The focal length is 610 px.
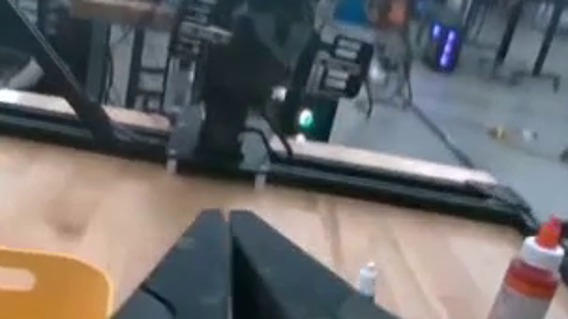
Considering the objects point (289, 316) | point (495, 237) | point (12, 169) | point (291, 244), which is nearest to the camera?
point (289, 316)

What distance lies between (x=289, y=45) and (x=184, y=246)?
1.571 ft

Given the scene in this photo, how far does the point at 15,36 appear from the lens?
27.61 inches

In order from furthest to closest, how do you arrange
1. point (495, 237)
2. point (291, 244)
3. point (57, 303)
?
1. point (495, 237)
2. point (57, 303)
3. point (291, 244)

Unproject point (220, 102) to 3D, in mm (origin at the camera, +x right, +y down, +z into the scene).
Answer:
(-78, -68, 718)

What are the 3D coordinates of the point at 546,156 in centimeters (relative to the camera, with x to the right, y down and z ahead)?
(142.6, -1.7, 369.1)

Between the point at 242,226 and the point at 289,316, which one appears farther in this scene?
the point at 242,226

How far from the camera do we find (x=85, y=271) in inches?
14.08

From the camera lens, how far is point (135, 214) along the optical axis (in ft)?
1.96

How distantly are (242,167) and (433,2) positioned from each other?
3.38 m

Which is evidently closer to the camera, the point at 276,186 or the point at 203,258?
the point at 203,258

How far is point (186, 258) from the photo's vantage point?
85 millimetres

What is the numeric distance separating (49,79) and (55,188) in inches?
6.16

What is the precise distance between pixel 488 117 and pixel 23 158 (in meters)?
3.25

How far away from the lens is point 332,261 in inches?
23.64

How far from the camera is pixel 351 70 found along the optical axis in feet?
1.98

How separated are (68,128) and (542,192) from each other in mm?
2866

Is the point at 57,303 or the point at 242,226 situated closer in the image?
the point at 242,226

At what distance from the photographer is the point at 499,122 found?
3559mm

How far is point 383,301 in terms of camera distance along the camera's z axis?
55.4cm

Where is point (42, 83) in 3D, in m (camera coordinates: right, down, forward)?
(-0.310, -0.098, 0.733)

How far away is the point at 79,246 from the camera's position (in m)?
0.52

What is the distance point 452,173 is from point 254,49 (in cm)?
40.0
